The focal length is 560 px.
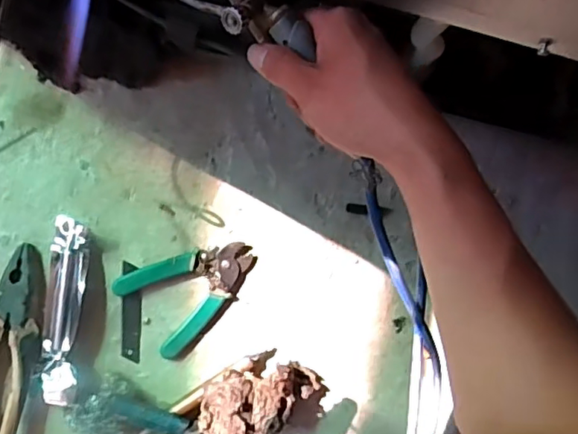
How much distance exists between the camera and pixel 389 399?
596 mm

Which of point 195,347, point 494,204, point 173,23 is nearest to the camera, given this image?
point 494,204

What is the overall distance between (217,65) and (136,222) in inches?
7.04

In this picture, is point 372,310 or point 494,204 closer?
point 494,204

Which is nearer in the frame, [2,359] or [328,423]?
[2,359]

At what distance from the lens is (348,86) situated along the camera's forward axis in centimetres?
32.0

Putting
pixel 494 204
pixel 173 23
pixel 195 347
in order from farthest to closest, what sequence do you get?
pixel 195 347 > pixel 173 23 > pixel 494 204

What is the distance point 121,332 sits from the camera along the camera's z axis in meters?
0.554

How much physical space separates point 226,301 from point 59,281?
6.31 inches

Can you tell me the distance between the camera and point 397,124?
0.316 meters

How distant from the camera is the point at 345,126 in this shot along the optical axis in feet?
1.081

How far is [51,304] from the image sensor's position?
1.768 ft

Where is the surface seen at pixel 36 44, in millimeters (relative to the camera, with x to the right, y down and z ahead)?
(-241, -164, 530)

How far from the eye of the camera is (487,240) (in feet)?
1.041

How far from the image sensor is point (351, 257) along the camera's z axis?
588 mm

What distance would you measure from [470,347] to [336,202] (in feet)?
0.870

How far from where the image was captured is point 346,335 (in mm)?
586

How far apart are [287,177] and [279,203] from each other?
0.093ft

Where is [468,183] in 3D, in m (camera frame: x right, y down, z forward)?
(0.102, -0.019, 0.317)

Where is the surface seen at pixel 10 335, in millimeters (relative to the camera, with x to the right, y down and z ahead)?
(-260, 111, 521)

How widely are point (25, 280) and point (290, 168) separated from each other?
0.280 metres

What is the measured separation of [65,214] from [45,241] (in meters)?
0.033
